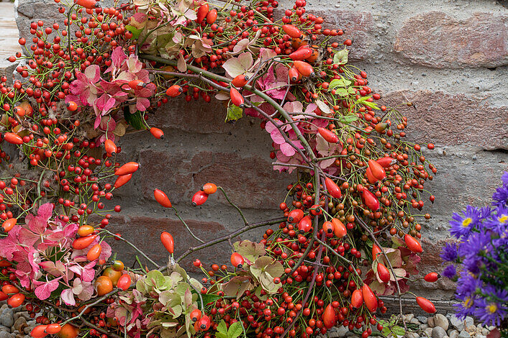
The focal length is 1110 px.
Query: how far away is the rose hip wreath near (x=81, y=176) from the red brick near (x=216, y=170)
In m, please.
Result: approx. 0.20 meters
Query: Quick one: depth of the rose hip wreath near (x=81, y=176) (m)?
Result: approx. 1.13 meters
Query: Where along the depth axis is the red brick near (x=216, y=170), counting from the camera (m)?
Result: approx. 1.27 meters
